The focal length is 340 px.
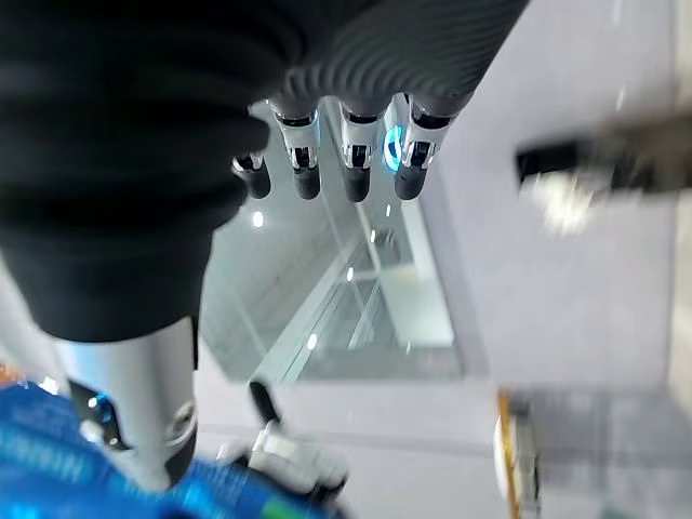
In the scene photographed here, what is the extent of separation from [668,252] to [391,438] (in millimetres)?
673

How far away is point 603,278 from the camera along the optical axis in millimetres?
497

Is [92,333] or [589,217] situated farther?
[589,217]

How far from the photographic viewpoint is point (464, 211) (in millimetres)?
533

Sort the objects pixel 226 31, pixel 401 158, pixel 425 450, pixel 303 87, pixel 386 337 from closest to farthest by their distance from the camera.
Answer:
pixel 226 31 → pixel 303 87 → pixel 401 158 → pixel 386 337 → pixel 425 450

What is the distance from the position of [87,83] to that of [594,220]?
0.58 m

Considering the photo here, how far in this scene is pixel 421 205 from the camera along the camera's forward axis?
55.7 centimetres

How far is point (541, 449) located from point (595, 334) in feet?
0.97

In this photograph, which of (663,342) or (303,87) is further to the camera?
(663,342)

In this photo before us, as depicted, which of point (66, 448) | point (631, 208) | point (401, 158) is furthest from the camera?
point (631, 208)

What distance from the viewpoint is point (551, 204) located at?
43.1 cm

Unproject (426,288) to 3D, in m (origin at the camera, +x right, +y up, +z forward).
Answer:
(0.176, -0.021, 0.622)

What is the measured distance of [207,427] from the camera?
1.24 metres

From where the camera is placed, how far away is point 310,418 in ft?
3.16

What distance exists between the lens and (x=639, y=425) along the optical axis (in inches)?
22.80

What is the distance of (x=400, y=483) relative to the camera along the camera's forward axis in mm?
934

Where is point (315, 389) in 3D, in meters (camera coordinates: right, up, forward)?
(-0.040, -0.299, 0.898)

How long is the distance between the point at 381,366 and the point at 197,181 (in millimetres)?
750

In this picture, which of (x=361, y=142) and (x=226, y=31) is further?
(x=361, y=142)

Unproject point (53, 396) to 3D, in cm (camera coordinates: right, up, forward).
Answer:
(-19.1, -8.2, 23.4)

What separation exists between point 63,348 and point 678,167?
1.785 ft

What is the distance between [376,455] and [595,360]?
587mm

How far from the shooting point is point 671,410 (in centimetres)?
54.4
